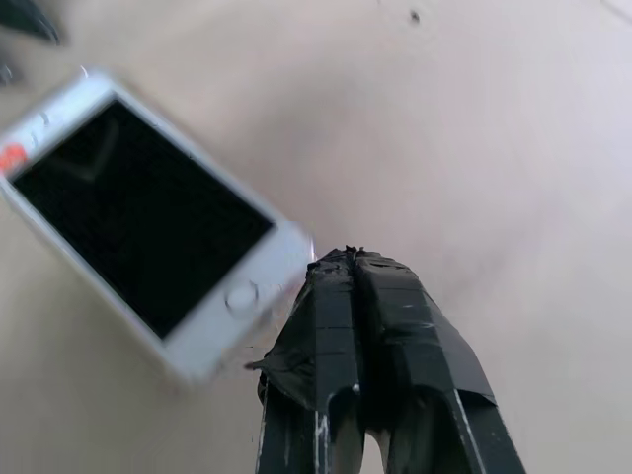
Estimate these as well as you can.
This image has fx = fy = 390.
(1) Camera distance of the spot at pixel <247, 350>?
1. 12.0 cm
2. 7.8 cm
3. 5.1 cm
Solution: 1.
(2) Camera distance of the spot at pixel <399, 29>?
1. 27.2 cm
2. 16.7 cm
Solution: 2.
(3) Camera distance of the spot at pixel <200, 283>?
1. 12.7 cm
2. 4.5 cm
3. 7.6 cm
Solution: 1.
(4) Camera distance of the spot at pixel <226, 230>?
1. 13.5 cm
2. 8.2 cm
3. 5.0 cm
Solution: 1.
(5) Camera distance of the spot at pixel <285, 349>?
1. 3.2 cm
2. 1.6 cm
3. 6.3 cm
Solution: 3.
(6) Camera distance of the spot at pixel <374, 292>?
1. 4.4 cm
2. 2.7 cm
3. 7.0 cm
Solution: 3.
